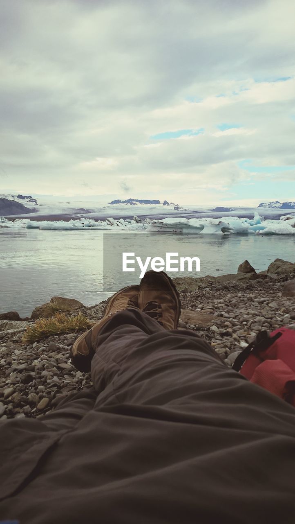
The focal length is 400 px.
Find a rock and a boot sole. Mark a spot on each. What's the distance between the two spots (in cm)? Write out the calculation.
Rock: pixel (53, 306), depth ≈ 253.2 cm
Boot sole: pixel (88, 357), depth ≈ 116.4 cm
Gap in the image plane ≈ 42.1 cm
Depth gap = 253.2 − 116.4 = 136.8 cm
Distance = √(gap in the image plane² + depth gap²) = √(42.1² + 136.8²) = 143.1 cm
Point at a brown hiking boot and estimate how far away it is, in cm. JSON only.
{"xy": [89, 337], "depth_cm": 115.5}
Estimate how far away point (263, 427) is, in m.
0.662
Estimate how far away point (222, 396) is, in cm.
70.1
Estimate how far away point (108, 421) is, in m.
0.698
